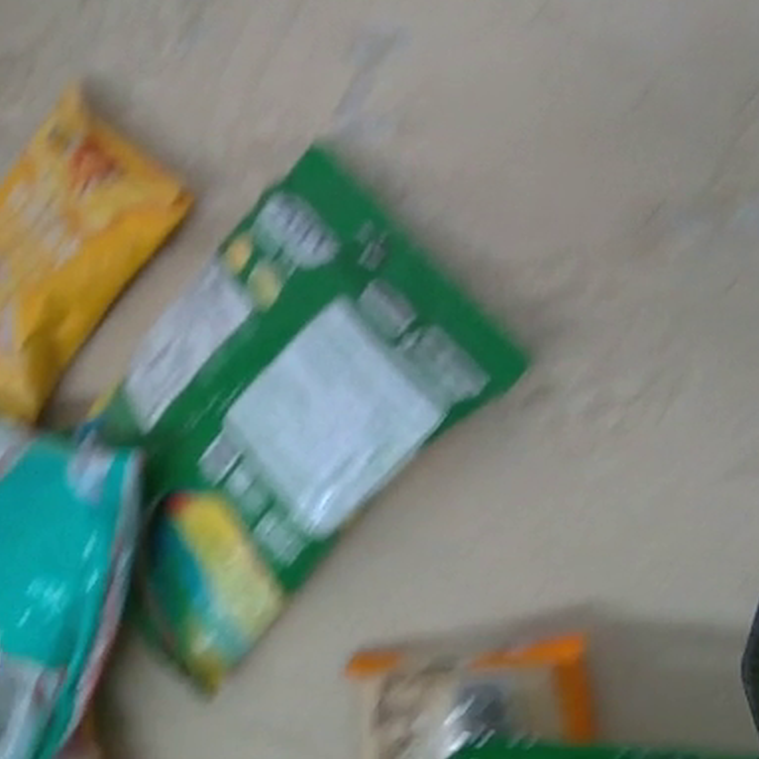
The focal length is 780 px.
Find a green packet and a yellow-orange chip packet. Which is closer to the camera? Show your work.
Green packet: at (322, 351), depth: about 26.1 cm
Yellow-orange chip packet: at (84, 207), depth: about 34.9 cm
Compare the depths: 26.1 < 34.9
Closer to the camera: green packet
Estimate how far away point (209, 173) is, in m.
0.352
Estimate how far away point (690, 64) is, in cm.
26.0
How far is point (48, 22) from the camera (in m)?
0.449
